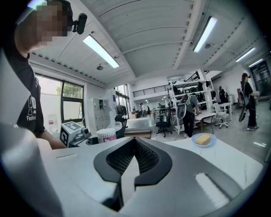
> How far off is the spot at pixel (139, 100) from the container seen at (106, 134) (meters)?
4.88
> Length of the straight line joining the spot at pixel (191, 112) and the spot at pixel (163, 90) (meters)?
3.16
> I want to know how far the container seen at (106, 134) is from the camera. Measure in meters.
0.16
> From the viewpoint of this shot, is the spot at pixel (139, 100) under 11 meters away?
Yes.
